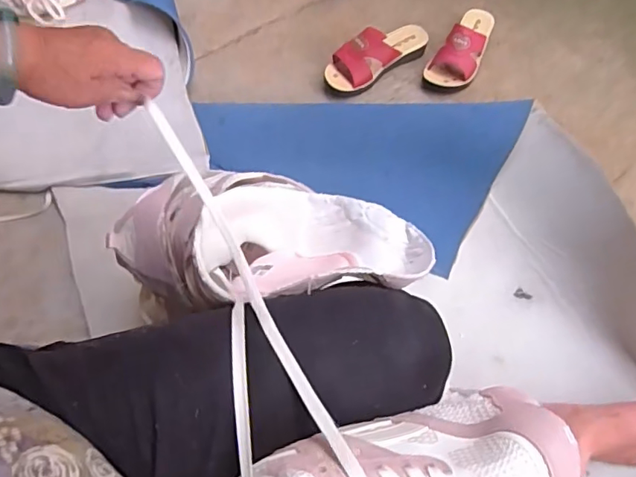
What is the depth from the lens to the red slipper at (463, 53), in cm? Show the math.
Edges: (491, 14), (438, 88)
Physical size parallel to the image plane ≈ 17.5 cm
Apparent size = √((491 − 438)² + (88 − 14)²) = 91 px
Focal length ≈ 540 px
Depth = focal length × physical size / apparent size = 540 × 17.5 / 91 = 103.8 cm
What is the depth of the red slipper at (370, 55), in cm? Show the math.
Edges: (326, 83), (418, 25)
Physical size parallel to the image plane ≈ 20.5 cm
Apparent size = √((418 − 326)² + (83 − 25)²) = 109 px
Depth = focal length × physical size / apparent size = 540 × 20.5 / 109 = 101.6 cm
